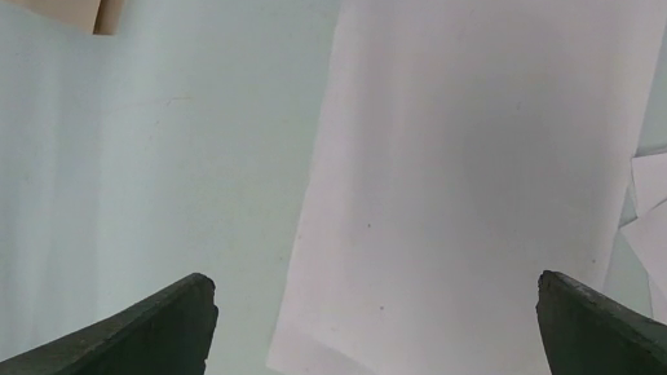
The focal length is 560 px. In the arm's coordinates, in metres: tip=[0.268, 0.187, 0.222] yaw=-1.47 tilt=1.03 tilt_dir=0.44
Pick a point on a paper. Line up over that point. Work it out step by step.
Paper: pixel (495, 57)
Spot straight below the gripper: (543, 266)
Gap right in the picture ≈ -0.024 m
Gap up in the picture ≈ 0.128 m
Picture right, in the arm's axes = (cos(yaw), sin(yaw)) = (cos(-1.47), sin(-1.47)) = (0.101, -0.995)
Picture up, in the arm's axes = (-sin(yaw), cos(yaw)) = (0.995, 0.101)
Move = gap right · picture right + gap up · picture up = -0.024 · (0.101, -0.995) + 0.128 · (0.995, 0.101) = (0.125, 0.037) m
Target = tip + move = (0.268, 0.187) + (0.125, 0.037) = (0.393, 0.224) m
Distance to move = √(0.125² + 0.037²) = 0.130 m
Lined up before moving (within 0.02 m)? 0.130 ≥ 0.02, so no
